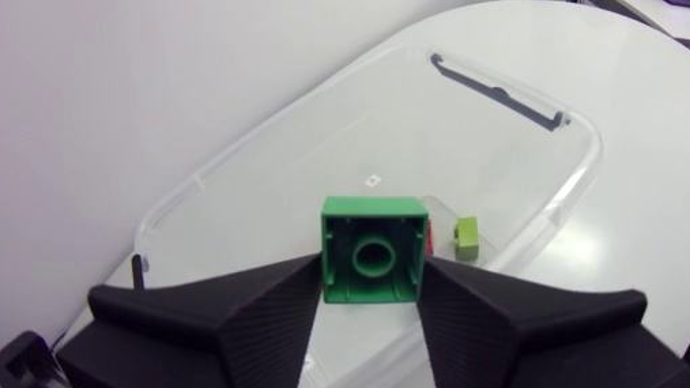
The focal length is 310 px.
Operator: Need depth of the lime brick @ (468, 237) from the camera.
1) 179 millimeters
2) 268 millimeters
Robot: 2
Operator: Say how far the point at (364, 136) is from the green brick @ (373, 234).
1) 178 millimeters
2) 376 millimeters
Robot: 1
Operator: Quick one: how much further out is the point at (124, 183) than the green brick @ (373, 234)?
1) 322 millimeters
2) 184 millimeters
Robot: 1
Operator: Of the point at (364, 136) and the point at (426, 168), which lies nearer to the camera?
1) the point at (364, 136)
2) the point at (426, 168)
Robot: 1
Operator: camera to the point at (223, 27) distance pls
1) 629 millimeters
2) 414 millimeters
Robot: 2
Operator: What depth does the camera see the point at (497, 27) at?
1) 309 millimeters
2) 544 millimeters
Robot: 2
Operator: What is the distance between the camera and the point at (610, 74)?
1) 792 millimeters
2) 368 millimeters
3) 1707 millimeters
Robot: 2
